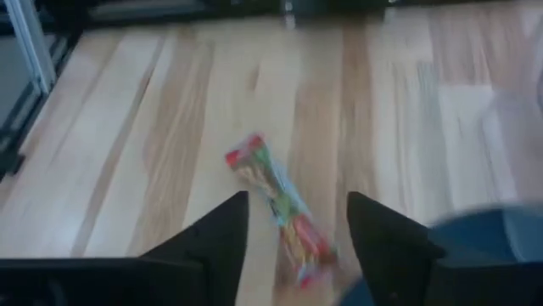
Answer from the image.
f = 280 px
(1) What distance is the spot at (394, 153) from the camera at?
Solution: 23.1 cm.
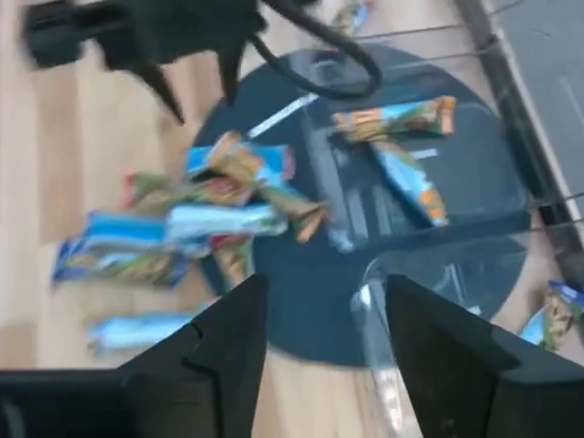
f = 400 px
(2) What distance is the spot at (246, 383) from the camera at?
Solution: 7.8 cm.
